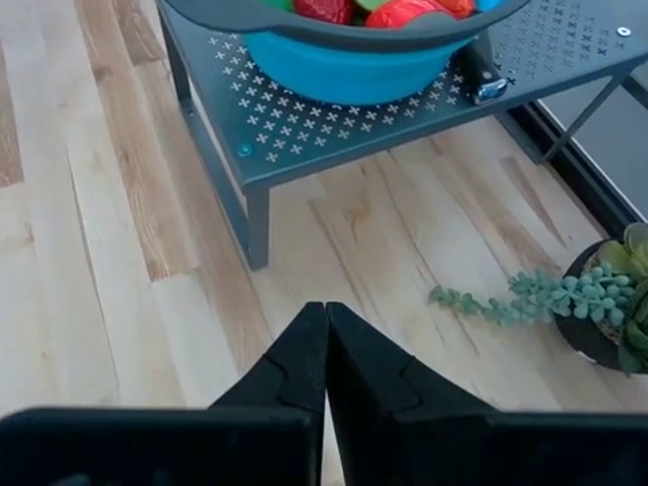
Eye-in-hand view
Measured from the camera, the spot at column 332, row 100 is 26.9 centimetres away.
Depth-wise, the spot at column 177, row 131 exceeds the spot at column 137, row 319 by 9.2 centimetres.
Seen from the camera, the spot at column 643, row 401 lies at a depth of 36.1 centimetres.
